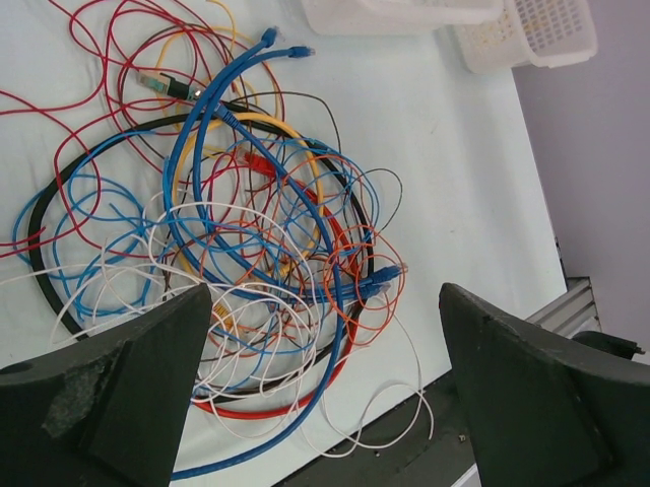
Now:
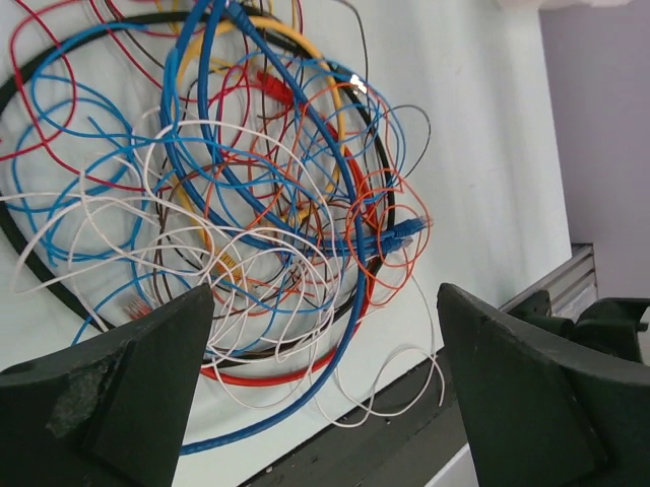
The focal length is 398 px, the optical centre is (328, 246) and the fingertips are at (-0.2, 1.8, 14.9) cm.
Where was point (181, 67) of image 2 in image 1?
[181, 157]
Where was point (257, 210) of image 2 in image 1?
[245, 268]
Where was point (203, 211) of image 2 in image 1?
[199, 272]
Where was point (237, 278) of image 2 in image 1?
[229, 325]
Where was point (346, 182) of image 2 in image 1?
[324, 238]
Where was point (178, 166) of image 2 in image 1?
[178, 238]
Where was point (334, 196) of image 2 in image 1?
[316, 251]
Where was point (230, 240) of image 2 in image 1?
[221, 294]
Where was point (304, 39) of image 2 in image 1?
[284, 124]
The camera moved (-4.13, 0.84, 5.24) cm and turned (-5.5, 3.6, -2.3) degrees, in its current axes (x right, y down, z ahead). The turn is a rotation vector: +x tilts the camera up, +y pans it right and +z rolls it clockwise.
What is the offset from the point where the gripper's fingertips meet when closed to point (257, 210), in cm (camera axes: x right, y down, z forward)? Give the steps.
Match in image 1: (245, 268)
Lens distortion: small
Corrected for the turn = (245, 268) rotated by (5.5, -3.6, 2.3) degrees = (218, 226)
Disparity in x = 218 - 257 = -39 px
Pixels from centre = 218 - 328 = -110 px
Depth = (focal length * move right - pixels from centre * move ahead) / disparity = (398 * (-4.13) - (-110) * 5.24) / (-39) = (-1643.74 - (-576.4)) / (-39) = -1067.34 / (-39) = 27.4 cm
Right of the camera = (x - centre x) * depth / focal length = (257 - 328) * 27.4 / 398 = -4.9 cm
Down from the camera = (y - centre y) * depth / focal length = (210 - 246) * 27.4 / 398 = -2.5 cm
From the fingertips = (right, down, depth) - fingertips = (-4.9, -2.5, 27.4) - (-0.2, 1.8, 14.9) = (-4.7, -4.3, 12.5) cm
If I closed now, would that point be between the fingertips? no
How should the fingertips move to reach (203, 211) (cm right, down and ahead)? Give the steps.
Match in image 1: (199, 272)
Lens distortion: small
Corrected for the turn = (199, 272) rotated by (5.5, -3.6, 2.3) degrees = (171, 228)
Disparity in x = 171 - 203 = -32 px
Pixels from centre = 171 - 328 = -157 px
Depth = (focal length * move right - pixels from centre * move ahead) / disparity = (398 * (-4.13) - (-157) * 5.24) / (-32) = (-1643.74 - (-822.68)) / (-32) = -821.06 / (-32) = 25.7 cm
Right of the camera = (x - centre x) * depth / focal length = (203 - 328) * 25.7 / 398 = -8.1 cm
Down from the camera = (y - centre y) * depth / focal length = (211 - 246) * 25.7 / 398 = -2.3 cm
From the fingertips = (right, down, depth) - fingertips = (-8.1, -2.3, 25.7) - (-0.2, 1.8, 14.9) = (-7.9, -4.1, 10.8) cm
If I closed now, would that point be between the fingertips? no
